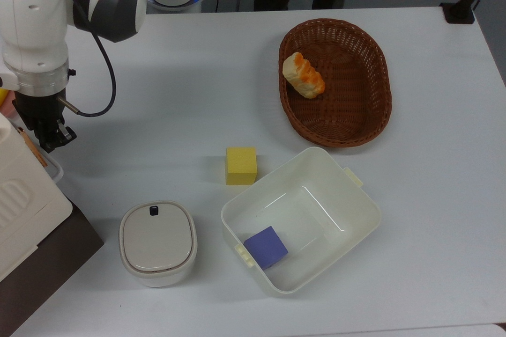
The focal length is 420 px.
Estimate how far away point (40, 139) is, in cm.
73.5
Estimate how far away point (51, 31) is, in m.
0.52
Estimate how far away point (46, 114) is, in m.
0.64
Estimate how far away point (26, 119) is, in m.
0.72
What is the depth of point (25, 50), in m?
0.53
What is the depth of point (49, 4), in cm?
49.5
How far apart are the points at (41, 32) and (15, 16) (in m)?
0.03
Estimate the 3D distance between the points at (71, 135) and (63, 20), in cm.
21.1
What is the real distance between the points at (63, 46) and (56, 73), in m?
0.04
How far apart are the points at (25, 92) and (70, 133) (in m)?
0.12
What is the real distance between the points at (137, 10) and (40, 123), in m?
0.24
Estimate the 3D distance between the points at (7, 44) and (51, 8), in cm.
8.2
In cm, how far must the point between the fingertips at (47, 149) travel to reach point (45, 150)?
1.8
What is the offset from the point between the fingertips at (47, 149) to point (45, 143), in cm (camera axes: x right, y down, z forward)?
0.8, -0.9, -2.9
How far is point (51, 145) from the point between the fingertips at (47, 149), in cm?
5.9
